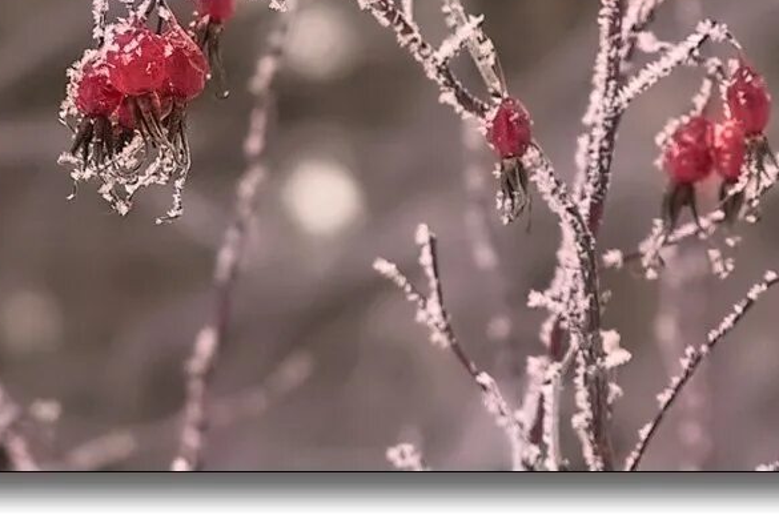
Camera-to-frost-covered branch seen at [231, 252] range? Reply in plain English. Roughly 43.8 centimeters from the viewpoint.
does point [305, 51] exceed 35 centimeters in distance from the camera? yes
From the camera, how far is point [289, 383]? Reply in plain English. Close to 46.4 centimeters.
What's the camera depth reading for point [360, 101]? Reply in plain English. Around 48.3 centimeters.
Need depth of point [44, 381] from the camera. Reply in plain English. 46.6 centimeters or so.
